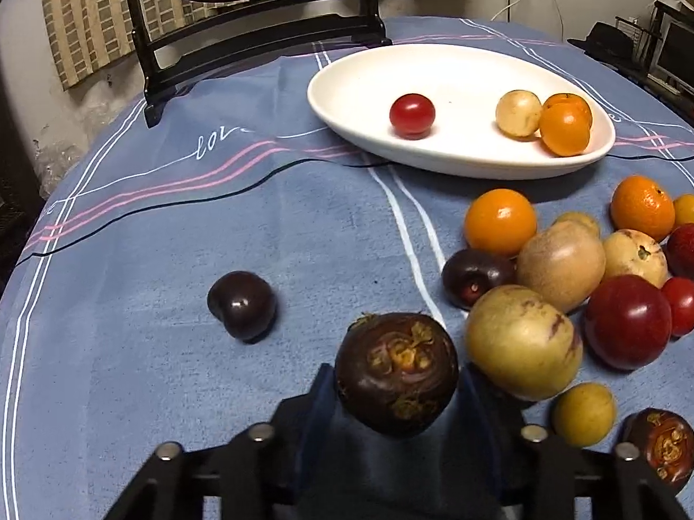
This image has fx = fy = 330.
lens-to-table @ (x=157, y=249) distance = 161 millimeters.
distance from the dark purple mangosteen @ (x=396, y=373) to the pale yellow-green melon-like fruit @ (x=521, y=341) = 40 millimeters.
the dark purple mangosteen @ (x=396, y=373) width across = 42 millimeters.
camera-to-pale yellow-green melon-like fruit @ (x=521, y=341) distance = 91 millimeters.
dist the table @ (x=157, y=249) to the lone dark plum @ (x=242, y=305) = 99 millimeters.
